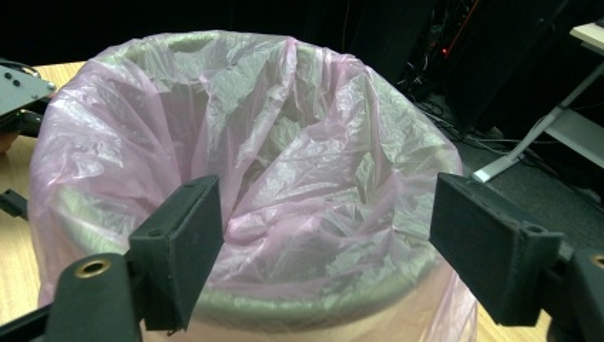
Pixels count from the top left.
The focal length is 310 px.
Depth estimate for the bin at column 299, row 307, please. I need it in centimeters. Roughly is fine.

11cm

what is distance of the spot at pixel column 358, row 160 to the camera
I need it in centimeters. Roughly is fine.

21cm

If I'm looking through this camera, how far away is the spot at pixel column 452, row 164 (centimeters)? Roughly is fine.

18cm

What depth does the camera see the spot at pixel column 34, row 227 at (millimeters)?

119mm

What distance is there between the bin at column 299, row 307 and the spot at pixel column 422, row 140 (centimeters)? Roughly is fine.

13cm

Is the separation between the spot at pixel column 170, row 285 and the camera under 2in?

no

